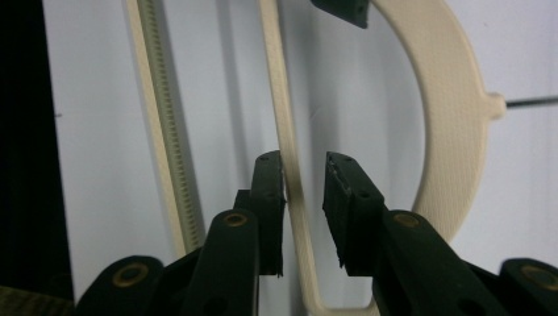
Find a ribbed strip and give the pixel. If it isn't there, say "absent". [161, 132]
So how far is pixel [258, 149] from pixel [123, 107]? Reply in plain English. Roughly 2.5in in a straight line.
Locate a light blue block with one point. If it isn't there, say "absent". absent
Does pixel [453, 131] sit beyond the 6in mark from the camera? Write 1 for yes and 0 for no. 0
